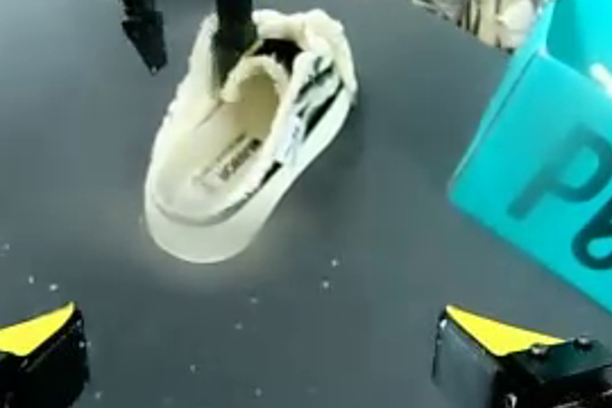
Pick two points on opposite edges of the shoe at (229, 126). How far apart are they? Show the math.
True size ≈ 10.4 cm
Edges: (171, 102), (311, 160)
Apparent size = √((311 - 171)² + (160 - 102)²) = 152 px
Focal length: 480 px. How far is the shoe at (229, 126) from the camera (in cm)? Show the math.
Depth = focal length · true size / apparent size = 480 · 10.4 / 152 = 32.8 cm
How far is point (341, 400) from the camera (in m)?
0.257
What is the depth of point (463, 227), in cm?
35.9
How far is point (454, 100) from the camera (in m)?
0.471
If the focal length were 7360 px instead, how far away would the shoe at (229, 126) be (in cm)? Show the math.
Depth = focal length · true size / apparent size = 7360 · 10.4 / 152 = 503.6 cm
